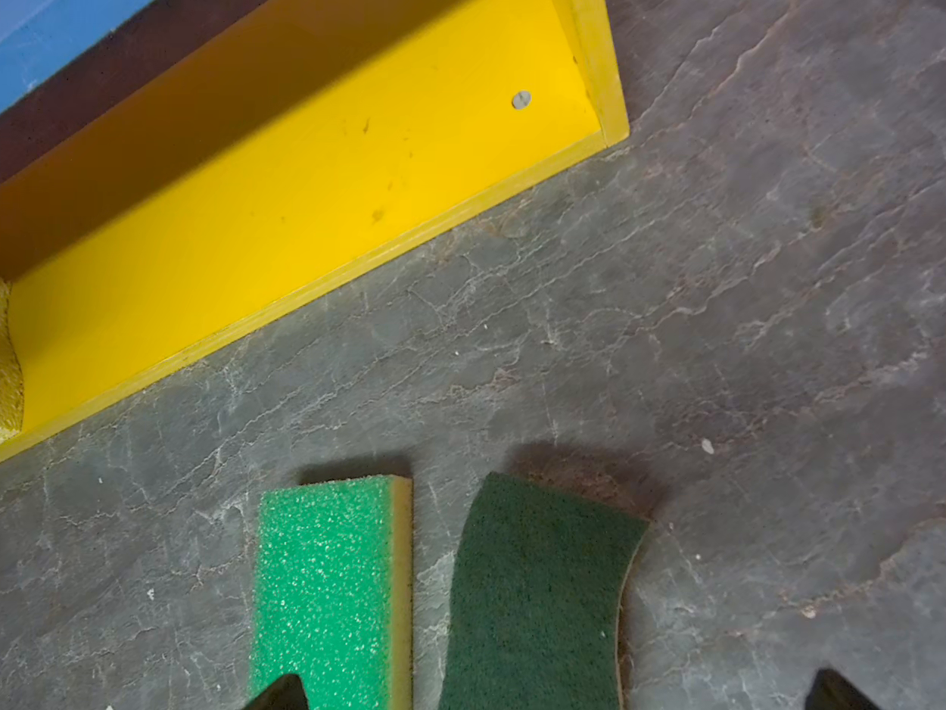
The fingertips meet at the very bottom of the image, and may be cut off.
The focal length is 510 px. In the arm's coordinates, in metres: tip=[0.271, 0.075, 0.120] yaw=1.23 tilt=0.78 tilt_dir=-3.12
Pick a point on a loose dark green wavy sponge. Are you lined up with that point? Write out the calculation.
Loose dark green wavy sponge: at (532, 658)
Where the gripper would land if it went straight down: (637, 628)
Gap right in the picture ≈ -0.034 m
Gap up in the picture ≈ -0.007 m
Picture right, in the arm's axes = (cos(yaw), sin(yaw)) = (cos(1.23), sin(1.23)) = (0.334, 0.942)
Picture up, in the arm's axes = (-sin(yaw), cos(yaw)) = (-0.942, 0.334)
Move = gap right × picture right + gap up × picture up = -0.034 × (0.334, 0.942) + (-0.007) × (-0.942, 0.334) = (-0.005, -0.034) m
New position = tip + move = (0.271, 0.075) + (-0.005, -0.034) = (0.266, 0.041) m
Distance to move = √((-0.005)² + (-0.034)²) = 0.034 m
Lined up (within 0.02 m)? 0.034 ≥ 0.02, so no
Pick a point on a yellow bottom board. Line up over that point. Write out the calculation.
Yellow bottom board: at (271, 179)
Where the gripper would land if it went straight down: (637, 628)
Gap right in the picture ≈ -0.193 m
Gap up in the picture ≈ 0.221 m
Picture right, in the arm's axes = (cos(yaw), sin(yaw)) = (cos(1.23), sin(1.23)) = (0.334, 0.942)
Picture up, in the arm's axes = (-sin(yaw), cos(yaw)) = (-0.942, 0.334)
Move = gap right × picture right + gap up × picture up = -0.193 × (0.334, 0.942) + 0.221 × (-0.942, 0.334) = (-0.273, -0.108) m
New position = tip + move = (0.271, 0.075) + (-0.273, -0.108) = (-0.002, -0.033) m
Distance to move = √((-0.273)² + (-0.108)²) = 0.294 m
Lined up already (within 0.02 m)? 0.294 ≥ 0.02, so no
